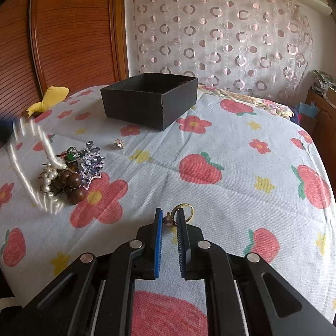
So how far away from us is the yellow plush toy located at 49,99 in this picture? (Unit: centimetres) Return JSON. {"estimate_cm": 53}
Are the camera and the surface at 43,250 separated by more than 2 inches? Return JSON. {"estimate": true}
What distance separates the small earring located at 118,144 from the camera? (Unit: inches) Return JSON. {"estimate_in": 8}
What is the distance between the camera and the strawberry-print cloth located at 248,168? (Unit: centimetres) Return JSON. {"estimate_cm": 17}
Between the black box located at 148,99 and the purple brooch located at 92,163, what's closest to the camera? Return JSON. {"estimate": "purple brooch"}
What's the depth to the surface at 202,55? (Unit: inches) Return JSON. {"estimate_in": 61}
